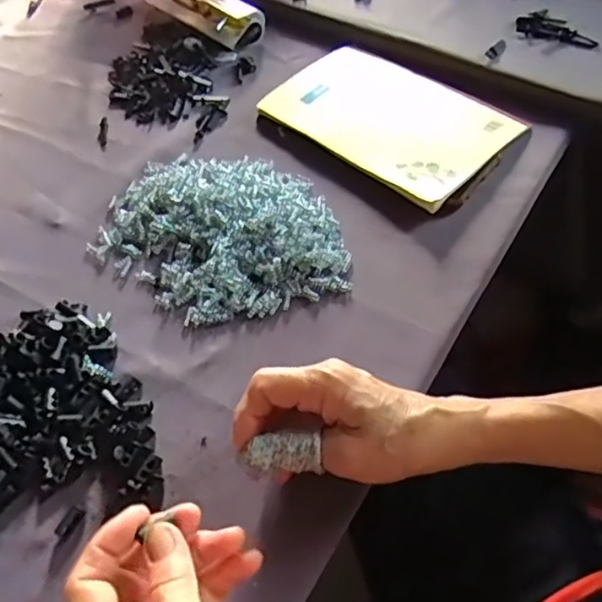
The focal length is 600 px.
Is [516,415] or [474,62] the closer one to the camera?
[516,415]

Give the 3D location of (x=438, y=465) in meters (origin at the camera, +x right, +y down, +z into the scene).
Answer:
(0.074, 0.088, 0.322)

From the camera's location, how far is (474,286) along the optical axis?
428mm

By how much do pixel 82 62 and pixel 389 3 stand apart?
33.7 centimetres

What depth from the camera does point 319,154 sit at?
1.711ft

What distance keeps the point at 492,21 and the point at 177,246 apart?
0.408 m

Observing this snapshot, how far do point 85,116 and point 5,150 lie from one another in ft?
0.259

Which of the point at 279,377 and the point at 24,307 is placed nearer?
the point at 279,377

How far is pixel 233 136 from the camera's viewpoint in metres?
0.556

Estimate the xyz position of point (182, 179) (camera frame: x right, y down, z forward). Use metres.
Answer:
(-0.096, -0.101, 0.500)

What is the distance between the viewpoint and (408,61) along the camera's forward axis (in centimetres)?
57.8

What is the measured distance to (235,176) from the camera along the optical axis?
494 mm

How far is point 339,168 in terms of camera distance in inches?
20.06

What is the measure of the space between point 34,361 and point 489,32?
0.522 meters

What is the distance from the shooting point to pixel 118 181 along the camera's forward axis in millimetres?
537

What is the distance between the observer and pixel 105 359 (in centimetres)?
42.7

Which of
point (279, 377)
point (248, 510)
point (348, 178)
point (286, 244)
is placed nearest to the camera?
point (279, 377)

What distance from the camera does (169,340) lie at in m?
0.434

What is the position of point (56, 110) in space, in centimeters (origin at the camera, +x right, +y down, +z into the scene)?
(-24.0, -18.9, 60.7)

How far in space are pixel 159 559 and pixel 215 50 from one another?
20.22 inches

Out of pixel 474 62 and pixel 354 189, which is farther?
pixel 474 62

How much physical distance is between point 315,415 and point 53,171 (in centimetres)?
37.0

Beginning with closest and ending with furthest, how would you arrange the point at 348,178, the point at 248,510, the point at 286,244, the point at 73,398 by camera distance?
the point at 248,510 → the point at 73,398 → the point at 286,244 → the point at 348,178
